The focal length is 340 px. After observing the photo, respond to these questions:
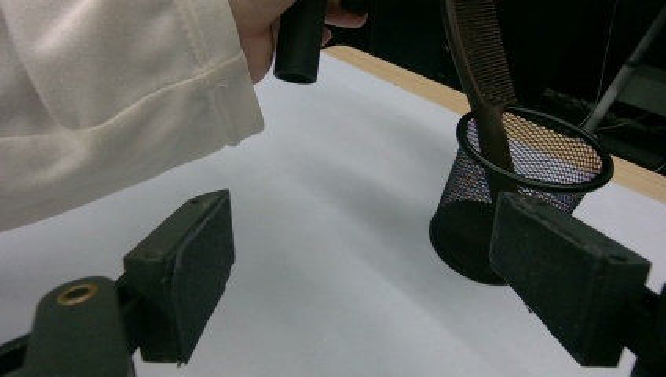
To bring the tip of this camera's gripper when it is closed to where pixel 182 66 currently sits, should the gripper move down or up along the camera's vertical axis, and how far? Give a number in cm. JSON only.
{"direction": "up", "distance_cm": 6.1}

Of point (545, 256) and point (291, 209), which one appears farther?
point (291, 209)

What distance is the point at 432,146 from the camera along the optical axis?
0.373m

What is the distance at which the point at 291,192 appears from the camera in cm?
31.2

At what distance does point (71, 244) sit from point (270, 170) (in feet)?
0.555

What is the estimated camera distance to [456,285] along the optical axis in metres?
0.246

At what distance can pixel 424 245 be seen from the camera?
0.271 meters

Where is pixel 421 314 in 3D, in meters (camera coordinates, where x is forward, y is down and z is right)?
(0.228, 0.085, 0.060)

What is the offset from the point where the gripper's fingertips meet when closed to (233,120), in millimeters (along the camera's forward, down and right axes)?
(62, -41, -59)

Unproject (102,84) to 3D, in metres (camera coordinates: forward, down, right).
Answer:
(0.145, -0.044, -0.098)

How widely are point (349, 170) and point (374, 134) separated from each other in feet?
0.236

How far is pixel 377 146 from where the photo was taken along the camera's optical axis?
36.9 cm

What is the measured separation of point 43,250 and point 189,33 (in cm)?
21.9

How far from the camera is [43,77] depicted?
0.135m

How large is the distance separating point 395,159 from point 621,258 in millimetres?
294

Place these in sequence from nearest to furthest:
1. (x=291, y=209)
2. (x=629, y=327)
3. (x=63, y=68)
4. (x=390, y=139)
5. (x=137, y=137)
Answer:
(x=629, y=327), (x=63, y=68), (x=137, y=137), (x=291, y=209), (x=390, y=139)

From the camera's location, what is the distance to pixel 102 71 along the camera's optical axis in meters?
0.143

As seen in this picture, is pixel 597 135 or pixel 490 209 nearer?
pixel 490 209

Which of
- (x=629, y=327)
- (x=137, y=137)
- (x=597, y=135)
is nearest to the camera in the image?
(x=629, y=327)

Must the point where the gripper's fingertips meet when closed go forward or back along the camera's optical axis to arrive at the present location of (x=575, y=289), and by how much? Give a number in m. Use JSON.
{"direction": "back", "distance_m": 0.045}

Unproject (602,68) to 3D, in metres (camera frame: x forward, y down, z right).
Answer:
(1.478, -0.522, 1.178)

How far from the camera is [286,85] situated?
0.465 metres

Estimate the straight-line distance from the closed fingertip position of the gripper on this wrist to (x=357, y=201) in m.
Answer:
0.194

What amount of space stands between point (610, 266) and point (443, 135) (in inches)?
13.63

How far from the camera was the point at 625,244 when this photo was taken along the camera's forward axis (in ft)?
0.917

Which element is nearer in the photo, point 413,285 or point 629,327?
point 629,327

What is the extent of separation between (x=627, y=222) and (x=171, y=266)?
1.226 ft
